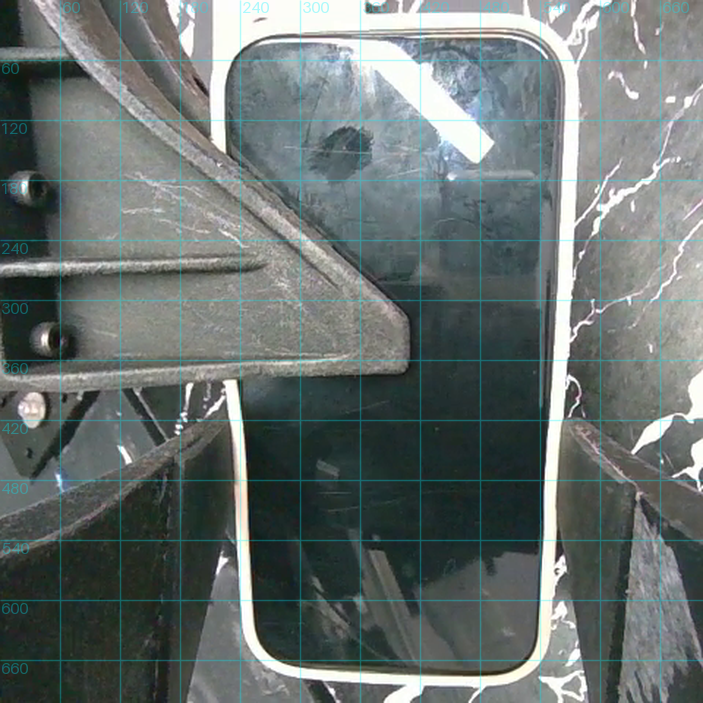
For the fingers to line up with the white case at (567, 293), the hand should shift 3.7 cm to the right.
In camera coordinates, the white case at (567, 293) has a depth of 13.1 cm.
